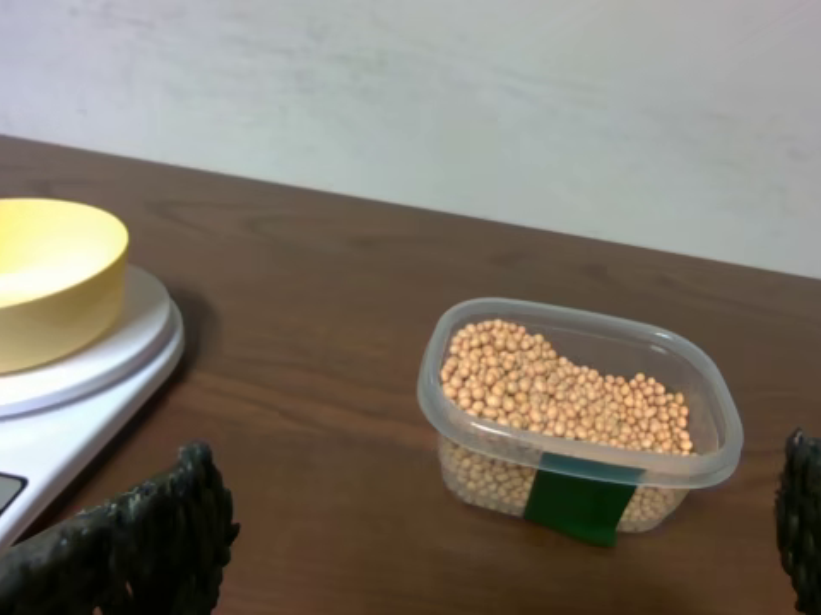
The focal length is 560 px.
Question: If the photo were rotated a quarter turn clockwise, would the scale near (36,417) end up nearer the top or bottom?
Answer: Top

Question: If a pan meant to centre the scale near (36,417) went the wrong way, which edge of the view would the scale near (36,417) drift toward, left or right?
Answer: Left

